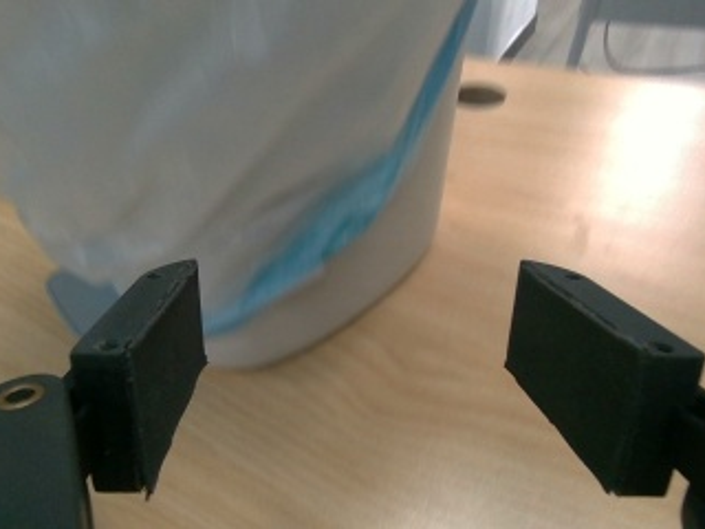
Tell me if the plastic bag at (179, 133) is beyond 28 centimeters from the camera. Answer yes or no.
No
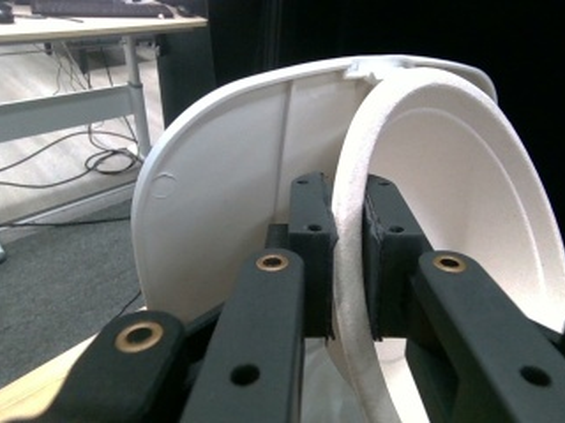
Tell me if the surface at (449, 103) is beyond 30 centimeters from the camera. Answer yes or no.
No
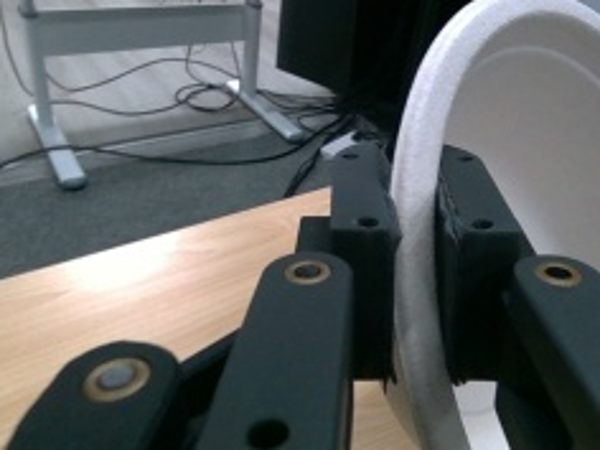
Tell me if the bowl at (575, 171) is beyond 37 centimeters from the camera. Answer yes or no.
No
